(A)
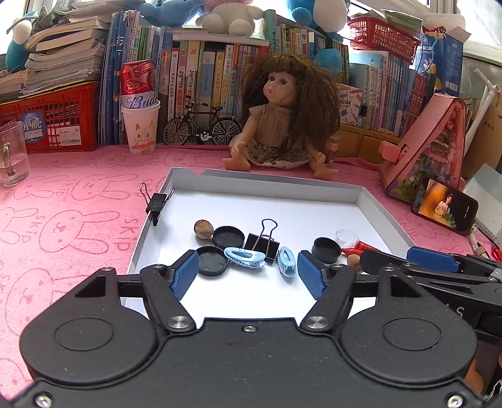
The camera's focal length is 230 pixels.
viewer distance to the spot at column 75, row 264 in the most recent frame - 7.0 inches.
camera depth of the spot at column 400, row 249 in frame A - 9.9 inches.
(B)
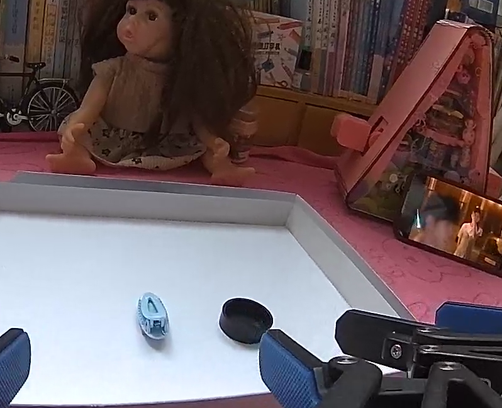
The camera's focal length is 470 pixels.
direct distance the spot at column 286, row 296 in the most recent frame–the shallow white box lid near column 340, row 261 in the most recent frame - 2.4 inches.
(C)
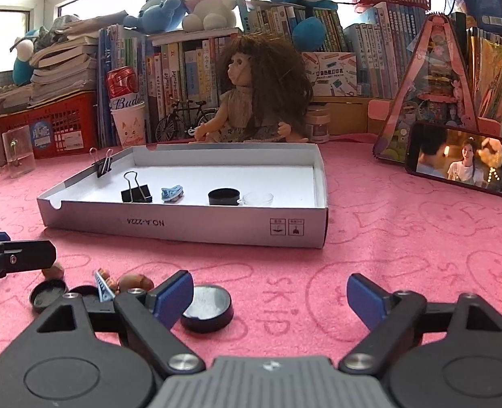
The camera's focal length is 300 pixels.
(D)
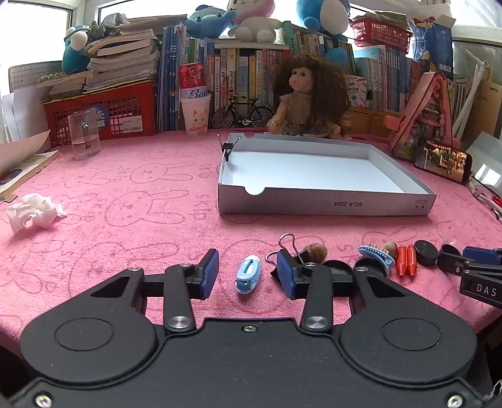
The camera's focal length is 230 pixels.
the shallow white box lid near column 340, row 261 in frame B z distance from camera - 14.8 inches.
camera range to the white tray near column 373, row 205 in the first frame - 12.7 inches.
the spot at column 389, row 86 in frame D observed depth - 23.9 inches.
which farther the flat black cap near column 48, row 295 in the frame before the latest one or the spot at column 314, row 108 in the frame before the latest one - The spot at column 314, row 108 in the frame before the latest one.
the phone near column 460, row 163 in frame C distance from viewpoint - 13.4 inches.
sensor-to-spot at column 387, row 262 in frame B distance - 17.6 inches.
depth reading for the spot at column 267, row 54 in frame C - 18.6 inches.
